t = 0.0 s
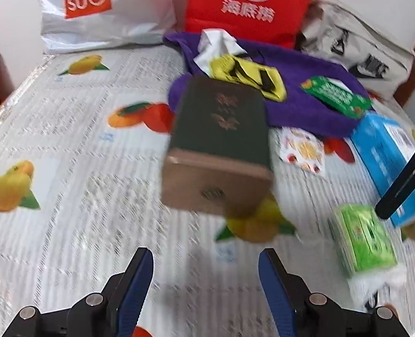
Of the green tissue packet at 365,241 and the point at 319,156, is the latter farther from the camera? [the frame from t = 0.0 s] yes
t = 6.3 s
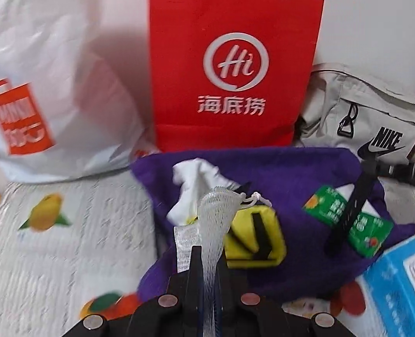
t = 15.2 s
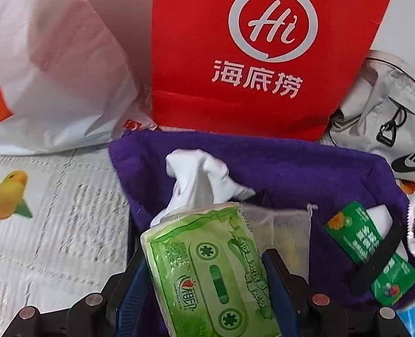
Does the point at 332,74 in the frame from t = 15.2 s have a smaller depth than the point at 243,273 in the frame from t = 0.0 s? no
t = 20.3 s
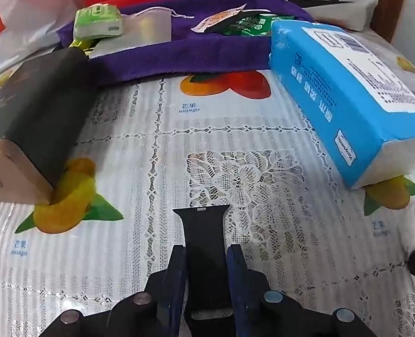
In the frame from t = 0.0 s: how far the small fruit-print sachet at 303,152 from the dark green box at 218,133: 146 millimeters
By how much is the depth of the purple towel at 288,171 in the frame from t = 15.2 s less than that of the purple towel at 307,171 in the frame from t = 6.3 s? 97 millimeters
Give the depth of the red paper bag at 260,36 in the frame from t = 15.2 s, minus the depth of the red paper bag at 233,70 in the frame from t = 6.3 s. -103 millimeters
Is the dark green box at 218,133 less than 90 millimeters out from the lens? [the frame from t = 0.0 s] no
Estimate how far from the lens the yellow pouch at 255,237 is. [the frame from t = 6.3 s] 247 millimeters
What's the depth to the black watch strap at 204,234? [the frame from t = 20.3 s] 131 millimeters
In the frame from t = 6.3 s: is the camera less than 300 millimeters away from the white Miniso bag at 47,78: yes
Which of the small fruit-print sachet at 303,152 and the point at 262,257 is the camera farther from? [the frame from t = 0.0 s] the small fruit-print sachet at 303,152
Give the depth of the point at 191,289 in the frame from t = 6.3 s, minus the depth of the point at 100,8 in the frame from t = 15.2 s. -165 millimeters
